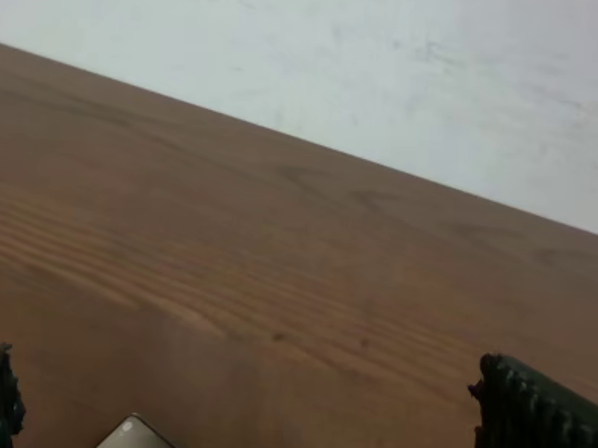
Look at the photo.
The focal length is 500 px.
Is the point at x=228, y=220 more distant from the camera than 190 mm? (Y/N) Answer: Y
Which is nearer to us in this shot, the point at x=540, y=254 or the point at x=445, y=395? Answer: The point at x=445, y=395
How far do you reckon the point at x=228, y=220 is from the point at x=540, y=254? Answer: 350 mm
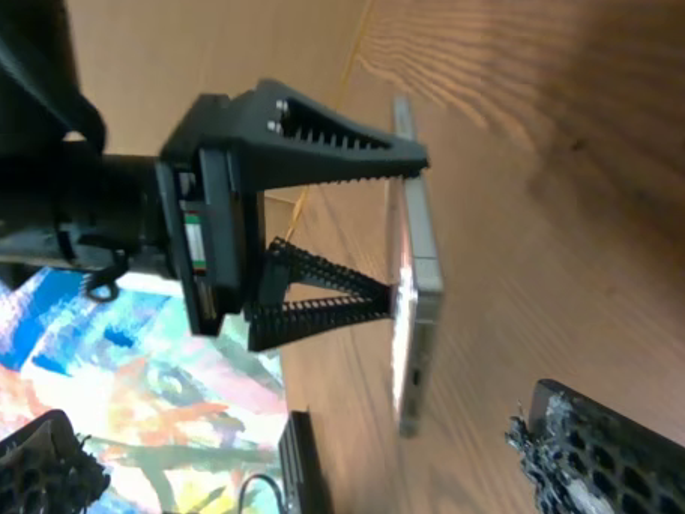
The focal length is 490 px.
Is the point at x=125, y=477 more distant from the camera than 2000 mm? (Y/N) Answer: N
Which is nearer to us in this shot, the point at x=508, y=182 or the point at x=134, y=385? Answer: The point at x=508, y=182
How far do you reckon the point at x=508, y=182 is from the point at x=134, y=385? Answer: 917 mm
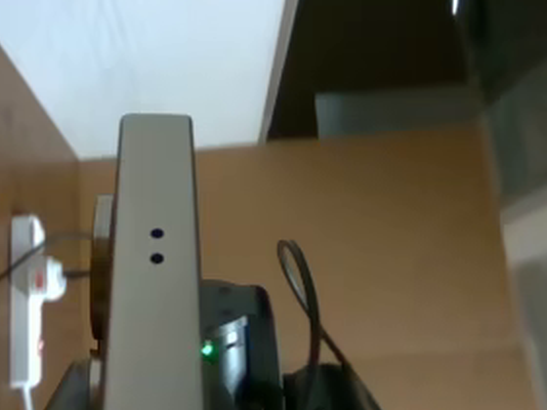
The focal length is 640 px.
Is the point at x=448, y=47 more distant from the camera than 5000 mm? (Y/N) Answer: N
Which is nearer to us in this shot, the point at x=348, y=6 or the point at x=274, y=141? Answer: The point at x=274, y=141
How far do you reckon the point at x=348, y=6 is from the point at x=274, y=141? Answer: 944 mm
